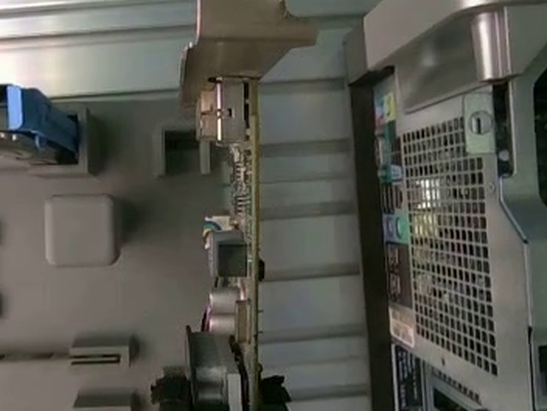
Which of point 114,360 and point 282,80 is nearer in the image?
point 114,360

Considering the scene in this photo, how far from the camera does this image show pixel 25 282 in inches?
14.40

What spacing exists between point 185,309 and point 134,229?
0.06 meters

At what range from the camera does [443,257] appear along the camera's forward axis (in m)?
0.31

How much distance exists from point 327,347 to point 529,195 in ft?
0.61

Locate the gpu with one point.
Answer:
(249, 221)

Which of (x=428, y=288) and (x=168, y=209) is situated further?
(x=168, y=209)

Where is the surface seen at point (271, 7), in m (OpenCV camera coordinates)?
(-0.001, -0.040, 0.126)

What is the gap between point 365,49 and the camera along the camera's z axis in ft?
1.15

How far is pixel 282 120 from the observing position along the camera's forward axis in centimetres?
39.8

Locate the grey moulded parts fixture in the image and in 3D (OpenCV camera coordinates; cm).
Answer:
(112,332), at (-10.1, 8.0, 37.6)

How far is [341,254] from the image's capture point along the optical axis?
404mm

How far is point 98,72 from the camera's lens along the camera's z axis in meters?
0.38

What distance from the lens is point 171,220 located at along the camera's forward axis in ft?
1.25

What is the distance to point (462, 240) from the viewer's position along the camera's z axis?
289 mm

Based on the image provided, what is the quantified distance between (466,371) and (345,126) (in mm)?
173

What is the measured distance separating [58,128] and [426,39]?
173mm

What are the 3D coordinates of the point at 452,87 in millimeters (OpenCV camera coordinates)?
(78, -51, 282)

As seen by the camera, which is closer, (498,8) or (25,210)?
(498,8)
